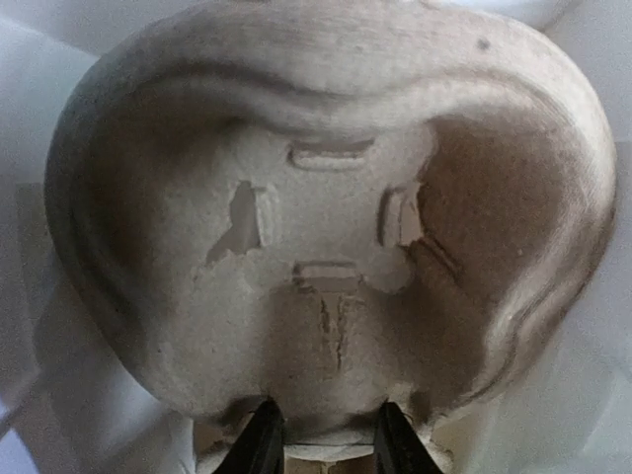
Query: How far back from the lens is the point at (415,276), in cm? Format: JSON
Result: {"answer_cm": 9.3}
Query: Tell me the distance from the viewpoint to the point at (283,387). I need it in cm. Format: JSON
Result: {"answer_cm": 8.7}
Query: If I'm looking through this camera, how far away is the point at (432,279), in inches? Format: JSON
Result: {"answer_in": 3.5}
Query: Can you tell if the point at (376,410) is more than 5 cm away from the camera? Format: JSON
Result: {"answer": true}
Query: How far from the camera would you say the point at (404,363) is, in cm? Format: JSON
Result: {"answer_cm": 9.0}
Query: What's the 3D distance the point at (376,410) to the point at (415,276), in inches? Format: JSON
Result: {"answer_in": 1.6}
